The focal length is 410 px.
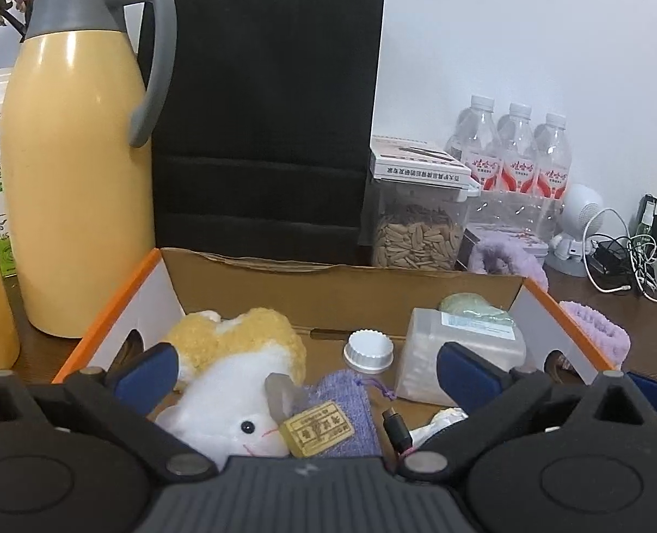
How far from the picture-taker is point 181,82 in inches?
14.63

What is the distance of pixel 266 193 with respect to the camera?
0.421m

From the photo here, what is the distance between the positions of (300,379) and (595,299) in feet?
1.508

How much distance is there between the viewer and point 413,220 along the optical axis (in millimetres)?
434

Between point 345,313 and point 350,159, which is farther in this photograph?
point 350,159

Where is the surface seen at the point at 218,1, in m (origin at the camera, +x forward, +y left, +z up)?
(0.340, 0.110, 0.270)

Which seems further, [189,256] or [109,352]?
[189,256]

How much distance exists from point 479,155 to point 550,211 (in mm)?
150

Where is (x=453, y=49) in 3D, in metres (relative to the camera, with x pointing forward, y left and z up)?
(0.470, -0.171, 0.287)

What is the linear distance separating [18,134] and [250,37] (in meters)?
0.243

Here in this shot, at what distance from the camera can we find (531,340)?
1.036 feet

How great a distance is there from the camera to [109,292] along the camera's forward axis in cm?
29.8

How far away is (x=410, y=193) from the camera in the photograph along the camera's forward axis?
0.408 meters

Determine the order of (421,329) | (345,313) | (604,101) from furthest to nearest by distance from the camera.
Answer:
(604,101) → (345,313) → (421,329)

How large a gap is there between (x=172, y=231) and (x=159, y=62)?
0.227 meters

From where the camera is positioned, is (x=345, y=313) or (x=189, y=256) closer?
(x=189, y=256)

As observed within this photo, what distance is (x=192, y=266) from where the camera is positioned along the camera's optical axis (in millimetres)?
322

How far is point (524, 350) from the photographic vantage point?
0.257 metres

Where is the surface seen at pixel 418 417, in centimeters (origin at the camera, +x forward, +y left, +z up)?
(27.5, -6.6, -11.0)

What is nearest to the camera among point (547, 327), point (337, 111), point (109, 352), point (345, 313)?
point (109, 352)

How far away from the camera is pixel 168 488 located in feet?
0.171

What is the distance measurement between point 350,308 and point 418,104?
311mm

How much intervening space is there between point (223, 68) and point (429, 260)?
0.305 metres
